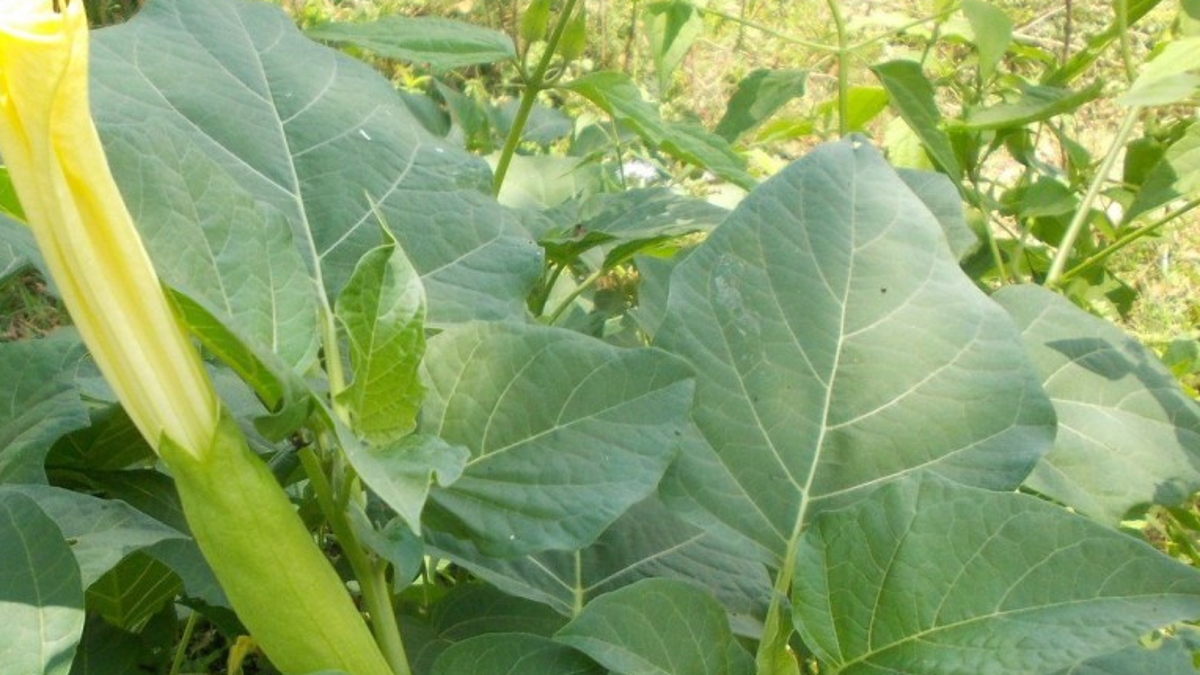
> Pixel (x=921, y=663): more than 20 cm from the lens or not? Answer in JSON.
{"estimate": true}
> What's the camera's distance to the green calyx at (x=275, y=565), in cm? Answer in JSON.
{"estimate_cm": 36.8}
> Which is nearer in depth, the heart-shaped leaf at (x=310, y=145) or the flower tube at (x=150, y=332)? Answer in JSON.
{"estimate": "flower tube"}
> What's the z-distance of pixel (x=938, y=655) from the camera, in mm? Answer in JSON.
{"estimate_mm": 364}
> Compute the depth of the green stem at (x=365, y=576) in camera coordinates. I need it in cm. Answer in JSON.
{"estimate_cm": 40.2}
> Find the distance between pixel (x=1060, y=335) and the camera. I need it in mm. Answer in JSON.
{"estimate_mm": 479}
